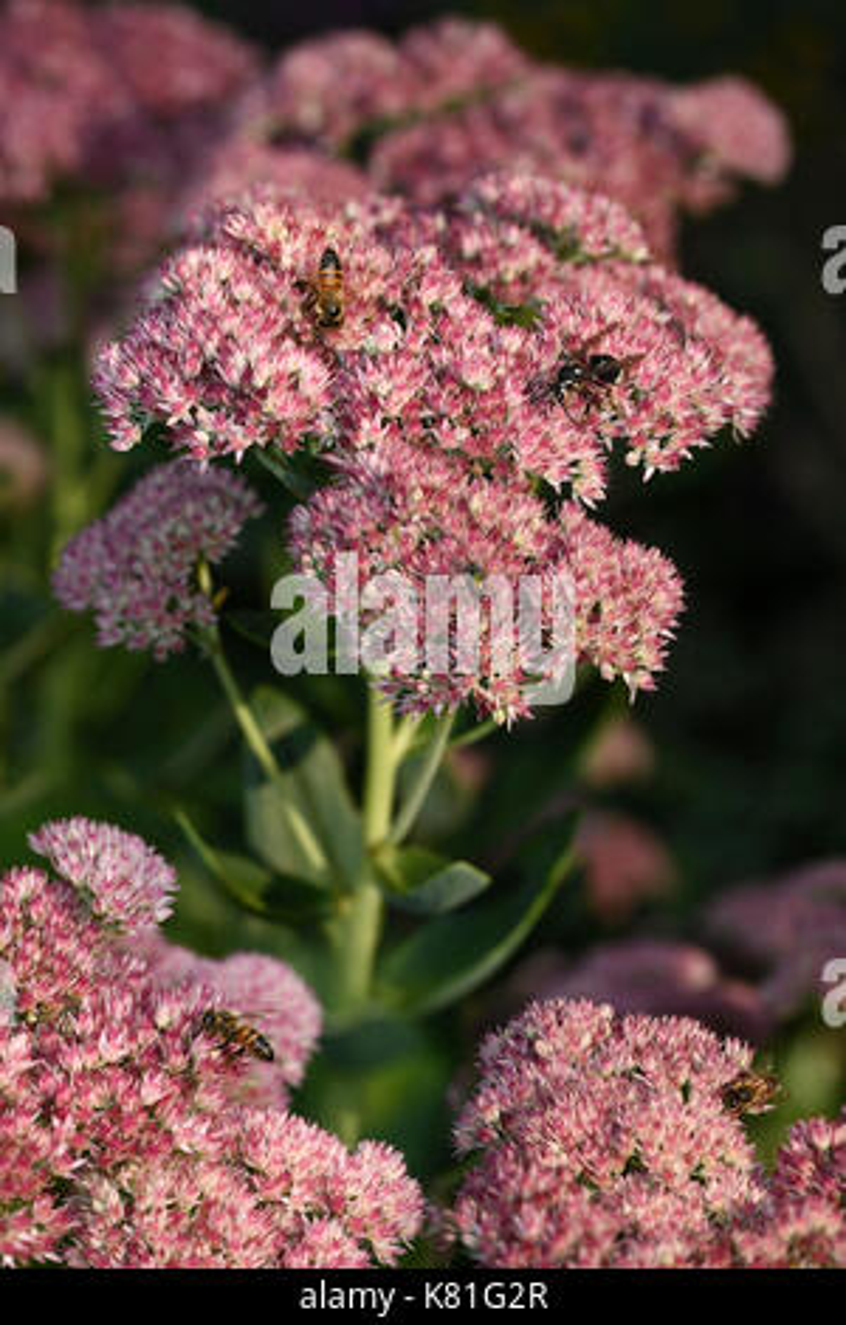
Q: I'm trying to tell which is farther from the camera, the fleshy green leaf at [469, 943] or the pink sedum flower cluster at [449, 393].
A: The fleshy green leaf
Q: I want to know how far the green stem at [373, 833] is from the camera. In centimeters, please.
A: About 47.2 cm
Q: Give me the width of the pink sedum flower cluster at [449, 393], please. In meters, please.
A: About 0.098 m
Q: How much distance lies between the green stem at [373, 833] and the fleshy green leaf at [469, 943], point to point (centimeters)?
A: About 2.9 cm
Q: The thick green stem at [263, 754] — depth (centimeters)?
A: About 46.5 cm
